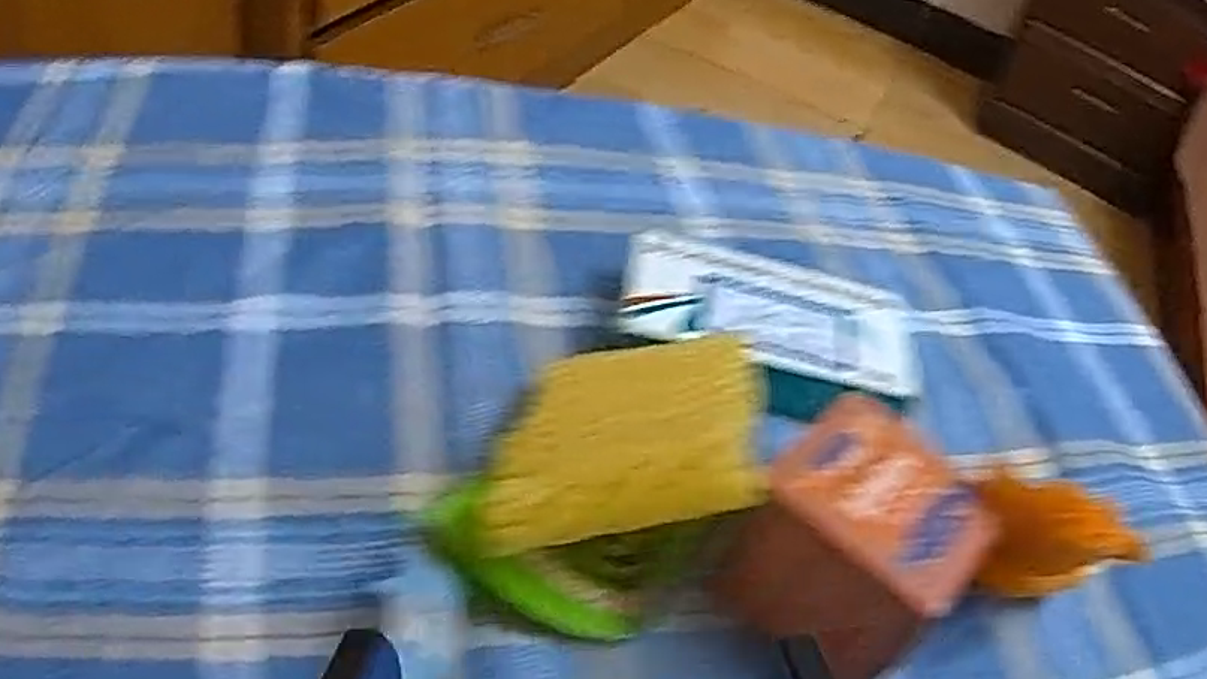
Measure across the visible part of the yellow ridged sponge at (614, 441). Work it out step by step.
Actual size ≈ 5.9 cm
Edge pixels: (490, 465), (759, 414)
Size in pixels = √((759 − 490)² + (465 − 414)²) = 274 px
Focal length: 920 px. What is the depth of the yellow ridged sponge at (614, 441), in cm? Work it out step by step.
Distance = focal length × actual size ÷ size in pixels = 920 × 5.9 ÷ 274 = 19.8 cm
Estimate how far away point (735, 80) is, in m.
1.664
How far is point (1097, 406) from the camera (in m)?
0.305
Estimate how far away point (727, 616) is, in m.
0.216
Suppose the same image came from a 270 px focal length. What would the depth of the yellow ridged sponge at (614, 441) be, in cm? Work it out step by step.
Distance = focal length × actual size ÷ size in pixels = 270 × 5.9 ÷ 274 = 5.8 cm
